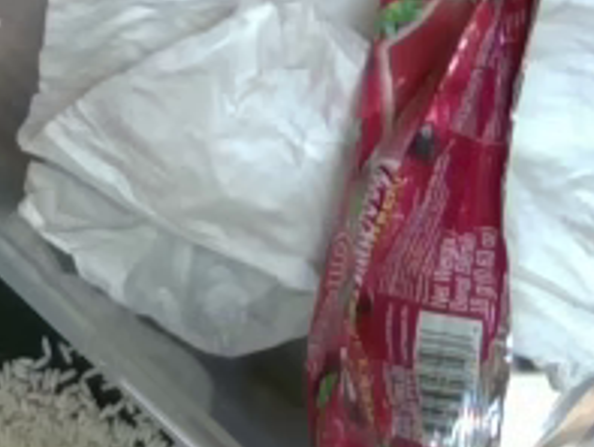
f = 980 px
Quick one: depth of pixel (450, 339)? 247 millimeters.
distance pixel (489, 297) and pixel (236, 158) 72 millimeters.
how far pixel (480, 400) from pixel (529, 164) 63 millimeters.
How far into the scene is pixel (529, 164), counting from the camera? 265 millimeters.
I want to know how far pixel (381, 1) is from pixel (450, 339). 88 millimeters.
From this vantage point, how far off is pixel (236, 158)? 239 millimeters.
